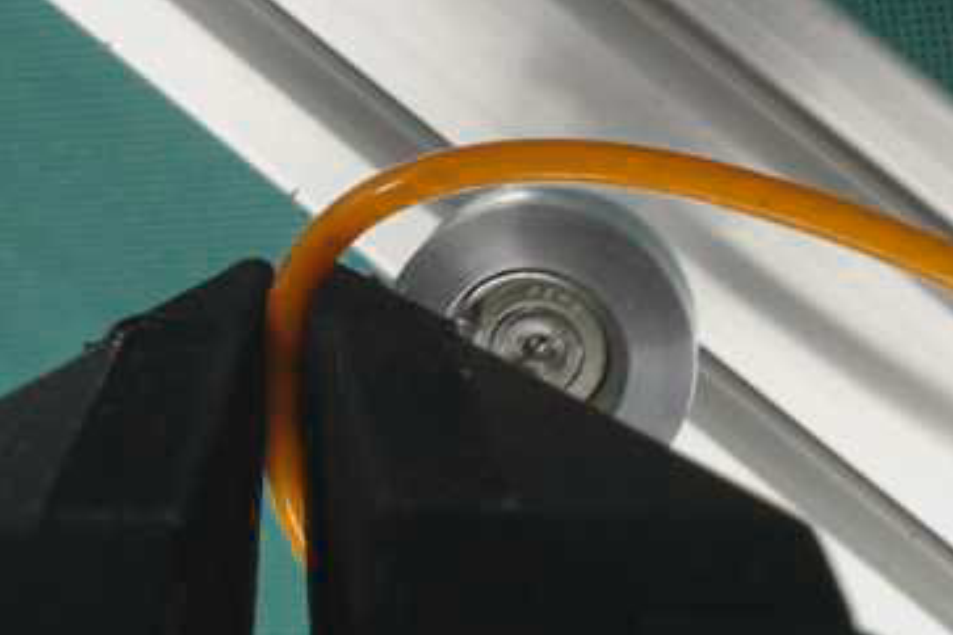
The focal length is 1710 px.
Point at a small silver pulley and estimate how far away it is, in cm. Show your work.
Pixel: (550, 276)
Edge pixels: (446, 219), (696, 358)
Size in the image = √((696 - 446)² + (358 - 219)²) = 286 px
Real size ≈ 2.8 cm
Depth = focal length · real size / size in the image = 1710 · 2.8 / 286 = 16.7 cm
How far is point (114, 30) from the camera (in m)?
0.22
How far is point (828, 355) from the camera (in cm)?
20.4
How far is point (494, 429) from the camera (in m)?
0.10
